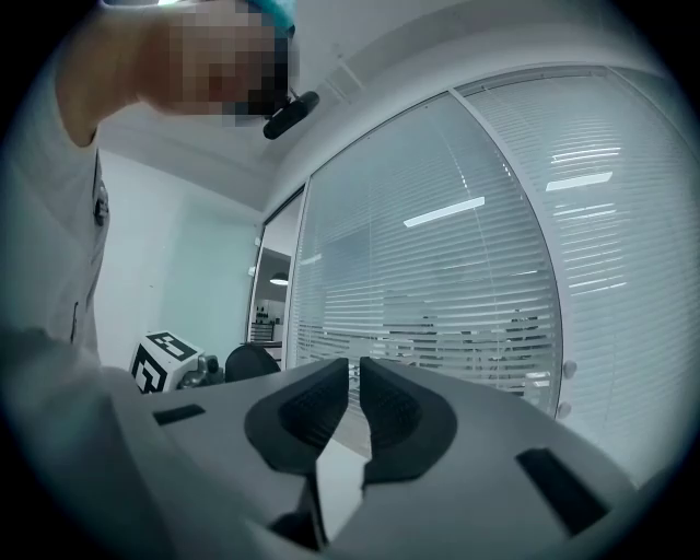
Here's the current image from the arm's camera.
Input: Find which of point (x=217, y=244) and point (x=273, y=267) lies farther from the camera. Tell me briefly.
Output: Probably point (x=273, y=267).
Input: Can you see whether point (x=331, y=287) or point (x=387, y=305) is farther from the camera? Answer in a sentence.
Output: Point (x=331, y=287) is the more distant one.
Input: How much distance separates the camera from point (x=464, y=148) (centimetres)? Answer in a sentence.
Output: The depth is 44.1 cm.
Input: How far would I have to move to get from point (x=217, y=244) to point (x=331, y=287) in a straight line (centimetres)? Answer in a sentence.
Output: My estimate is 136.6 cm.
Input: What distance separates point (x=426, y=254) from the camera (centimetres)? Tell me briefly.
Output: 48.3 cm or so.
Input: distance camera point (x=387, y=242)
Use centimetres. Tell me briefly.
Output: Depth: 58.3 cm.
